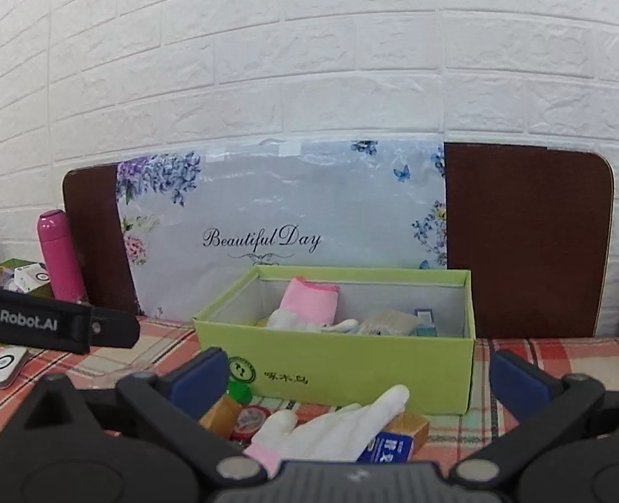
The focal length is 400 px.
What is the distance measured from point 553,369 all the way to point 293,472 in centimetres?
42.4

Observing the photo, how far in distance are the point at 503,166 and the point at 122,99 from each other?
0.563 meters

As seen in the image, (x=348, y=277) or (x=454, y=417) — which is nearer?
(x=454, y=417)

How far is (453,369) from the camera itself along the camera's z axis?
1.076ft

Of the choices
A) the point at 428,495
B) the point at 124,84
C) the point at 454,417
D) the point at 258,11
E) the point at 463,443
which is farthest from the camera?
the point at 124,84

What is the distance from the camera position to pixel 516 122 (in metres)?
0.419

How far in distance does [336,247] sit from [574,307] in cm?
31.5

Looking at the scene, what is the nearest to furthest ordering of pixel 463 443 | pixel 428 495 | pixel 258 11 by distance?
pixel 428 495 → pixel 463 443 → pixel 258 11

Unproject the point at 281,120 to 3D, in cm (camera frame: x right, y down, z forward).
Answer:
(-3.8, -16.8, 50.7)

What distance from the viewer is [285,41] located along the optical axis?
0.474m

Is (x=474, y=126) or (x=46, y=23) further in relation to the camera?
(x=46, y=23)

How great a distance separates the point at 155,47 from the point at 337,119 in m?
0.312

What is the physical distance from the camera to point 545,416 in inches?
2.58

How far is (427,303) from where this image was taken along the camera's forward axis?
18.80 inches

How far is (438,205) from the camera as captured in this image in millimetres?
455

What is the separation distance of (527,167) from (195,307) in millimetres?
499

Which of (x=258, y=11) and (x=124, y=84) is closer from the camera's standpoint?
(x=258, y=11)

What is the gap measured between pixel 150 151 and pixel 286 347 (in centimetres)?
38.8

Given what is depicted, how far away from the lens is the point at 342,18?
1.460 feet

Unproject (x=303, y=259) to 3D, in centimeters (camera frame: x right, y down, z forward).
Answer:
(-0.8, 1.0, 52.3)

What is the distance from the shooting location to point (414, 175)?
453mm

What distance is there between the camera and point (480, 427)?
32.6 centimetres

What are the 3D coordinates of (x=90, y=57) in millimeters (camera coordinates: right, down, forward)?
(-386, -327, 571)
